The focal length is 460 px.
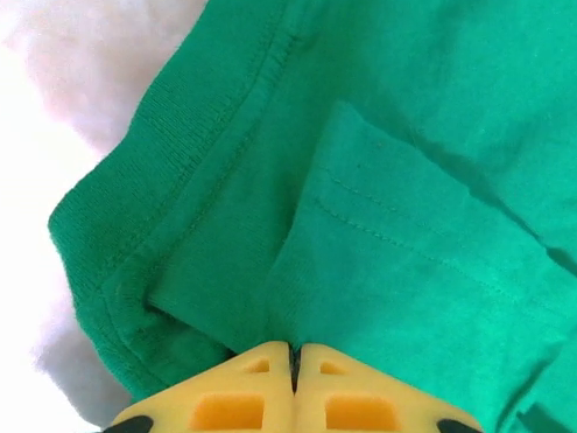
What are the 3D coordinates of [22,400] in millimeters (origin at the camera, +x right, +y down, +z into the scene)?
(-91, 63, 158)

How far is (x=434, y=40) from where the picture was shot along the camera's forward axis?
0.165 metres

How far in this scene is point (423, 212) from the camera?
0.560ft

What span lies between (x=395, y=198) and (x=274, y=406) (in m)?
0.111

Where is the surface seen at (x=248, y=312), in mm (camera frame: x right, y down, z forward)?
(-13, 31, 148)

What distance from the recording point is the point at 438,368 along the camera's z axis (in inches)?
6.93

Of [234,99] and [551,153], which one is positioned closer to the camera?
[234,99]

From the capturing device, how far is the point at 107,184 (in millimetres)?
144

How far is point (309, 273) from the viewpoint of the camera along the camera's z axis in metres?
0.155

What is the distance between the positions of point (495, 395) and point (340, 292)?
0.306ft

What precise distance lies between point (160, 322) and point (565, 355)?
182mm

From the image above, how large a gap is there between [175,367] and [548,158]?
0.545 ft

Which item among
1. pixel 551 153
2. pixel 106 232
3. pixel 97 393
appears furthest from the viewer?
pixel 551 153

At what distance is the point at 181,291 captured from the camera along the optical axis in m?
0.146

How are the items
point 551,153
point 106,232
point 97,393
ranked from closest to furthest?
point 106,232 → point 97,393 → point 551,153

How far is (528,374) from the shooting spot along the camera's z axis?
20.3 centimetres

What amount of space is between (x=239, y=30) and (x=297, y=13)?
0.069 feet

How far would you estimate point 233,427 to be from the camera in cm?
7.5

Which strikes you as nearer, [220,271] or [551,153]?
[220,271]

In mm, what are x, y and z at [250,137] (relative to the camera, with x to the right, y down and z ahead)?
(-13, -27, 154)

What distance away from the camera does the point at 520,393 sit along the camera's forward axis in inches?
7.98
